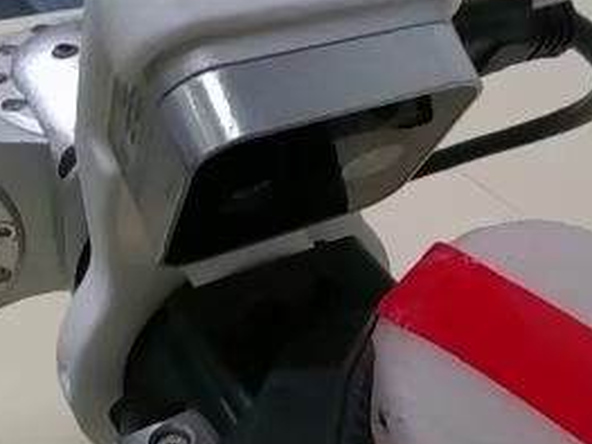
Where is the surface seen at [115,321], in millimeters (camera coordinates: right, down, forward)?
(-29, 17, 154)

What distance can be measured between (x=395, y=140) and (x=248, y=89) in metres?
0.030

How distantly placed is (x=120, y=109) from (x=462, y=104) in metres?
0.042

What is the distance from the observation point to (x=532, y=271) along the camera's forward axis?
3.44 inches

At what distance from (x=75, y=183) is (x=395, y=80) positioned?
0.093 m

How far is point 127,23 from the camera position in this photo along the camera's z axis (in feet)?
0.331

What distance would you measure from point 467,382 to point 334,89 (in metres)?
0.039

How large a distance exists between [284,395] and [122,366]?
0.091 meters

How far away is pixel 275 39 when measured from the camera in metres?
0.101

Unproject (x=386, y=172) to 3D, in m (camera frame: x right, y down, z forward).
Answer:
(0.014, -0.008, 0.137)

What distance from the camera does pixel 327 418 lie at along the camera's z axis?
0.073 m

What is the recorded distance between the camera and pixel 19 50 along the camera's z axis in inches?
7.74

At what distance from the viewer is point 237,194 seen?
4.49 inches

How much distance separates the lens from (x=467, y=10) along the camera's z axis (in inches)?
4.76

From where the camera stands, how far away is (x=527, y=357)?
79mm

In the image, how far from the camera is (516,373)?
0.078 metres

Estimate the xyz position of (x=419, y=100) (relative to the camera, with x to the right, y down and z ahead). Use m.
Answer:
(0.015, -0.015, 0.106)
